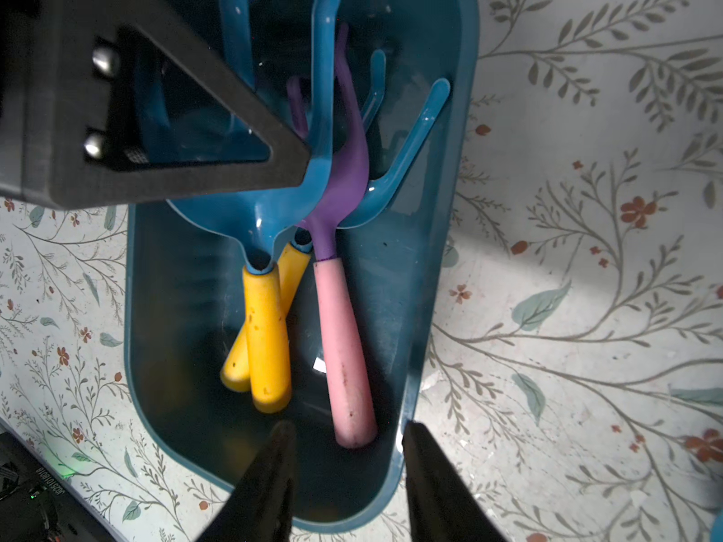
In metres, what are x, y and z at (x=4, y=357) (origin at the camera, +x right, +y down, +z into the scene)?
(-0.410, 0.092, 0.339)

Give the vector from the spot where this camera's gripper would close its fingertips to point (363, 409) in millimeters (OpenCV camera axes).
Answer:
(3, 24, 78)

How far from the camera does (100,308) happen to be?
10.91 inches

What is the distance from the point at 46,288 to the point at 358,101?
360 millimetres

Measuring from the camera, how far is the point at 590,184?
0.15 metres

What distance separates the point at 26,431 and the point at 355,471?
1.381 ft

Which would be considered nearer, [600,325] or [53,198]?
[53,198]

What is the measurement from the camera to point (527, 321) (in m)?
0.17

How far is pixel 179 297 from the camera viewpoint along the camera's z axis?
0.20 meters

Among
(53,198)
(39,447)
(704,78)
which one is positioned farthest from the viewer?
(39,447)

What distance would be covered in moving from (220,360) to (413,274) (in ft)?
0.50

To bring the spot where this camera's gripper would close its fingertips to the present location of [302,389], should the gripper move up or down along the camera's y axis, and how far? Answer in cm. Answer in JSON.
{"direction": "down", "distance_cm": 2.7}

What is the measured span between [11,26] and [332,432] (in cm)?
20.6

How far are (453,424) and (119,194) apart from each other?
0.19 meters

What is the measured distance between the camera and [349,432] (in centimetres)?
17.3

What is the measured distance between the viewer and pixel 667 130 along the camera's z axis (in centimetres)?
14.3

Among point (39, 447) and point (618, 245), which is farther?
point (39, 447)

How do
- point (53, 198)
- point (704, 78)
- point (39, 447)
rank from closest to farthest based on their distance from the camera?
point (53, 198), point (704, 78), point (39, 447)

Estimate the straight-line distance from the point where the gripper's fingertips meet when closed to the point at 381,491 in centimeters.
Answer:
5.9

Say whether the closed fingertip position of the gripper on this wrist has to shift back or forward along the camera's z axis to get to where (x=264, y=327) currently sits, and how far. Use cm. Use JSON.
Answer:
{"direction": "forward", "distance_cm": 7.5}

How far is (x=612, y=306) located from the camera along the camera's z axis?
156mm

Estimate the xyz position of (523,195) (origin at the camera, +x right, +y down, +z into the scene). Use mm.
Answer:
(86, -37, 163)

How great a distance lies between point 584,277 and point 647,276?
2.5 cm

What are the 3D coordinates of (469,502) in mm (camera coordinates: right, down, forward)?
(23, 45, 65)

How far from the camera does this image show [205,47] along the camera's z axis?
8.6cm

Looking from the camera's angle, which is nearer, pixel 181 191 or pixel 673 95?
pixel 181 191

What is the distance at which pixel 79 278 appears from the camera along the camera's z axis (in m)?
0.28
